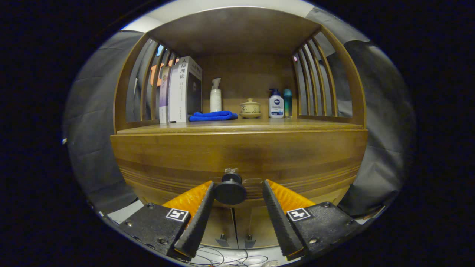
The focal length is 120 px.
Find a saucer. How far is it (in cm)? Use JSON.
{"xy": [251, 115], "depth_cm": 39.9}
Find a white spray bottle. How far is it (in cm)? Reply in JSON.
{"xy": [215, 95], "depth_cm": 42.1}
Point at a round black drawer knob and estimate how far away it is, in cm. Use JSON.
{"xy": [230, 191], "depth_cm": 11.3}
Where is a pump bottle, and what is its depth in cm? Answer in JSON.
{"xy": [275, 104], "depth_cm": 42.7}
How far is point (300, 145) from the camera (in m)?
0.13
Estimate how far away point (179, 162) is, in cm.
14.1
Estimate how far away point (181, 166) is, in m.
0.14
